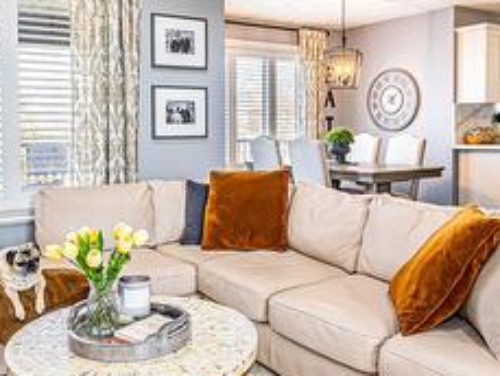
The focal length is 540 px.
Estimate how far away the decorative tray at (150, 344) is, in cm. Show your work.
Opposite edges: (68, 332), (191, 332)
Actual size: about 39.8 cm
Size in the image = 191 - 68 = 123 px
Distance from the camera = focal length * actual size / size in the image = 540 * 39.8 / 123 = 174.7 cm
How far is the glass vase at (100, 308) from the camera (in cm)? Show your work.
Opposite edges: (102, 282), (103, 337)
Actual size: about 19.3 cm
Size in the image = sqrt((103 - 102)^2 + (337 - 282)^2) = 55 px
Distance from the camera = focal length * actual size / size in the image = 540 * 19.3 / 55 = 189.5 cm
